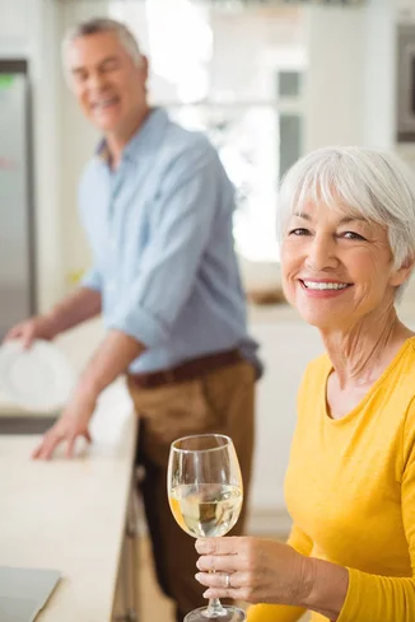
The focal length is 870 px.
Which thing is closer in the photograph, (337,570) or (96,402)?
(337,570)

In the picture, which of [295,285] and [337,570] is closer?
[337,570]

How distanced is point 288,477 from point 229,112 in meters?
2.85

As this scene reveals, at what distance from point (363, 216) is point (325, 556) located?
45 cm

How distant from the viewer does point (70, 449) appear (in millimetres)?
1679

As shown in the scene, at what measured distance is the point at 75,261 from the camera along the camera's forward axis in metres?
3.85

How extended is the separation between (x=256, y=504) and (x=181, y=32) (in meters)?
2.04

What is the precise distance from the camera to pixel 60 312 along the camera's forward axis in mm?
2186

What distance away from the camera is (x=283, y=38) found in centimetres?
383

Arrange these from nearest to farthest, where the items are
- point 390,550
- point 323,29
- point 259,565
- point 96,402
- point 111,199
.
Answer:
point 259,565 → point 390,550 → point 96,402 → point 111,199 → point 323,29

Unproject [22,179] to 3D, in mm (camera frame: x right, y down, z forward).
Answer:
(-709, -502, 3354)

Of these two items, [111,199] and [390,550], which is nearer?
[390,550]

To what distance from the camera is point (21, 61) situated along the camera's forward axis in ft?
10.9

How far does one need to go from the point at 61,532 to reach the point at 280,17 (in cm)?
304

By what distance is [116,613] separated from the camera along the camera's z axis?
1254 mm

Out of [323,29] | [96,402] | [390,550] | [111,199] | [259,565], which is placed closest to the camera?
[259,565]

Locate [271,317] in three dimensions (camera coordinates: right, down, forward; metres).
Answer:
(0.25, 0.02, 3.36)

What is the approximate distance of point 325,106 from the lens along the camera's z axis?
384 cm

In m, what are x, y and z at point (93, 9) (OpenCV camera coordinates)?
(-0.49, -1.30, 3.78)

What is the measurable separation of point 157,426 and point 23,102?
177cm

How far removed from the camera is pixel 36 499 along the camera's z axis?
145 cm

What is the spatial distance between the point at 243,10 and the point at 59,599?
321 cm

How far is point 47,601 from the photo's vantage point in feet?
3.54
